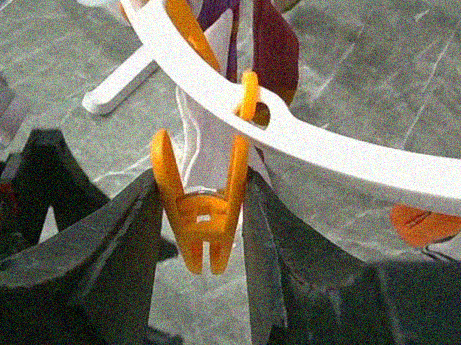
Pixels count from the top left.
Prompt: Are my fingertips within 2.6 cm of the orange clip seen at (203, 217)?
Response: Yes

